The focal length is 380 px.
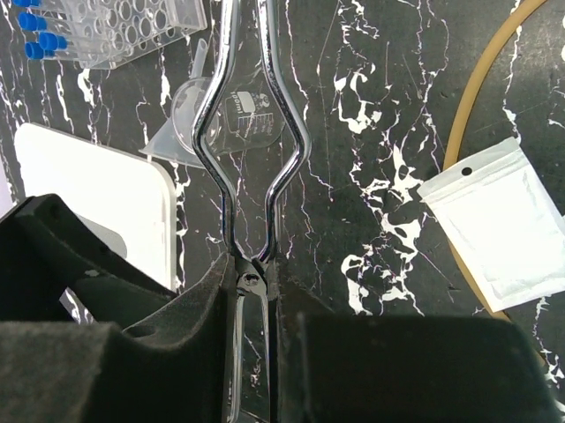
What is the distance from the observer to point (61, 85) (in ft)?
1.433

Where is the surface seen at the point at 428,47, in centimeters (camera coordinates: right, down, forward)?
(8.7, -9.8, 23.1)

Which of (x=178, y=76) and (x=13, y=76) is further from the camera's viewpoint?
(x=13, y=76)

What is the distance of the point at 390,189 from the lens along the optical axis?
26.7 cm

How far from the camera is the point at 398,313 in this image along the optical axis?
289mm

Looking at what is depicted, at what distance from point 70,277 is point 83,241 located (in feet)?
0.065

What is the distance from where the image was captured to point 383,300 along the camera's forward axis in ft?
0.959

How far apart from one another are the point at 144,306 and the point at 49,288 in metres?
0.047

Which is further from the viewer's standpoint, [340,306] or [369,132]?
[340,306]

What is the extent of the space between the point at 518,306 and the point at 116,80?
39.7 centimetres

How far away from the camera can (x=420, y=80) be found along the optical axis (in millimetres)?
238

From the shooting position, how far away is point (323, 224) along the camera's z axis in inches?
11.91

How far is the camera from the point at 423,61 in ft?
0.768

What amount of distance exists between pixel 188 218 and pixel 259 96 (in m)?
0.164

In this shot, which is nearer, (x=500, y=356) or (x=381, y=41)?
(x=500, y=356)

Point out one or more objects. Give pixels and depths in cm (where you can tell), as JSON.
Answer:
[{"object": "tan tubing", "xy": [469, 95], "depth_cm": 22.3}, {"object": "clear plastic funnel", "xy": [189, 119]}, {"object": "small clear bag", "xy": [511, 225]}, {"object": "metal scissors", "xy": [302, 144]}, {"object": "clear tube rack", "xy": [122, 22]}]

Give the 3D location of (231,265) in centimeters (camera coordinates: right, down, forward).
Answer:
(-1.7, 1.8, 12.4)

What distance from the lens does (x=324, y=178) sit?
0.954ft
